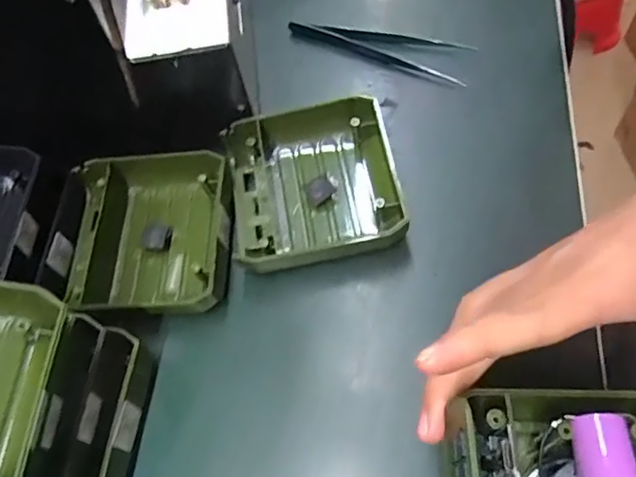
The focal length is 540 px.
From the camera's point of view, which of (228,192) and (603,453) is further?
(228,192)

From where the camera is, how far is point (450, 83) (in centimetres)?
33.3

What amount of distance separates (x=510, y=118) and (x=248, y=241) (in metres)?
0.178

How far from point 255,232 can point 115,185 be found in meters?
0.090

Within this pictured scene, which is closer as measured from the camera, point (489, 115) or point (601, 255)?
point (601, 255)

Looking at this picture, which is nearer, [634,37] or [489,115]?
[489,115]

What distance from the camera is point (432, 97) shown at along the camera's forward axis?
1.108ft

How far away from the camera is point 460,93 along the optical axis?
33.3 cm

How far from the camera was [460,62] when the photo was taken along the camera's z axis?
0.345 meters

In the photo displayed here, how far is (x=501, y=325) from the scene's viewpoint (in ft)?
0.610

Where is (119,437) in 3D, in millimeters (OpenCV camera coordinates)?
(-90, 90, 244)

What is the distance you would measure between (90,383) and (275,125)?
16.7cm

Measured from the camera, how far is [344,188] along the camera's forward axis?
30.9 centimetres

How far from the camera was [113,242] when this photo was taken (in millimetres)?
309

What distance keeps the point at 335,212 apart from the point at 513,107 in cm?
13.2

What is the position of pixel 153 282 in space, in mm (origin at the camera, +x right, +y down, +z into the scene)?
(-92, 25, 300)

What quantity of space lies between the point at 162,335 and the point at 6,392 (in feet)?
0.273

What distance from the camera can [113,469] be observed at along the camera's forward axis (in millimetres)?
241

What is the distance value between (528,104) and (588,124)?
3.885ft

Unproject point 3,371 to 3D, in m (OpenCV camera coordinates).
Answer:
(-0.127, 0.053, 0.217)

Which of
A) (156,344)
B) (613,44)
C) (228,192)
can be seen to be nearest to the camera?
(156,344)

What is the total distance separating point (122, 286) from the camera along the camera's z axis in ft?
0.979

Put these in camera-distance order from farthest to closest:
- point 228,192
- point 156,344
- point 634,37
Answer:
point 634,37
point 228,192
point 156,344
